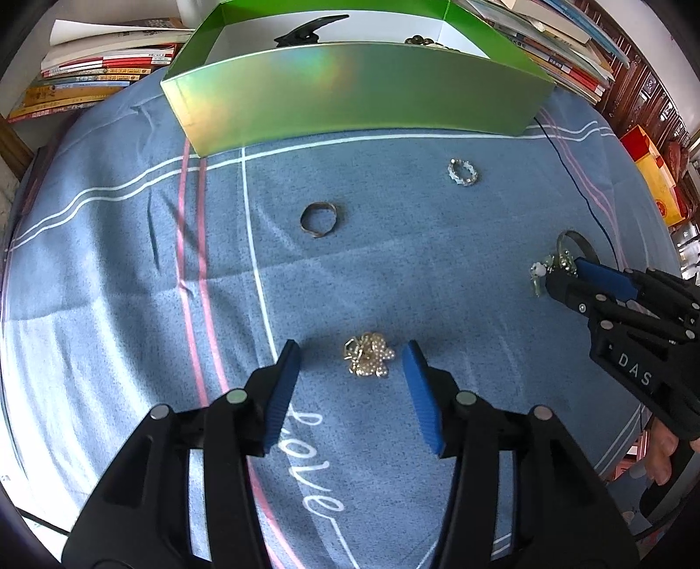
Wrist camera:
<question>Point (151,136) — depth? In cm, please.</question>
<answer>About 16.3 centimeters.</answer>
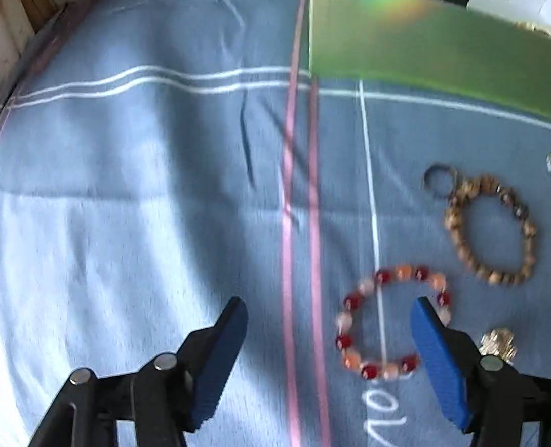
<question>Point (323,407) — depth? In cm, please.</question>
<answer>About 12.6 centimeters.</answer>
